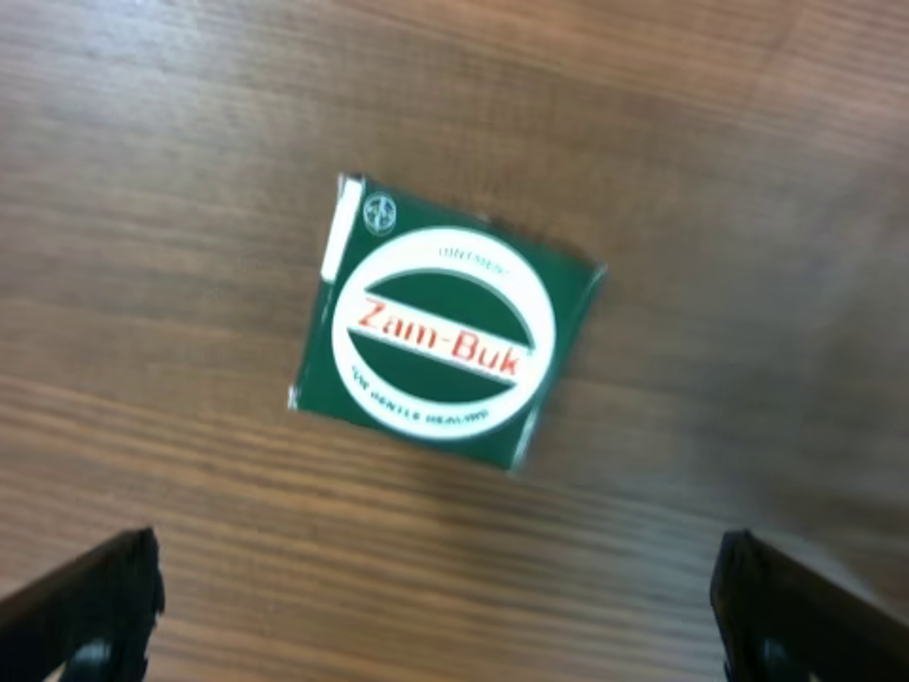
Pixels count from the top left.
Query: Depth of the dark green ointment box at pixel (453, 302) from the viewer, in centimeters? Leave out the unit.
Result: 15.2
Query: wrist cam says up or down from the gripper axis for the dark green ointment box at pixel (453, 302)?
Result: up
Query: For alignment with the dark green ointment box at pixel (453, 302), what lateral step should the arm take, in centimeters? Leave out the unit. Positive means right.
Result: 0.4
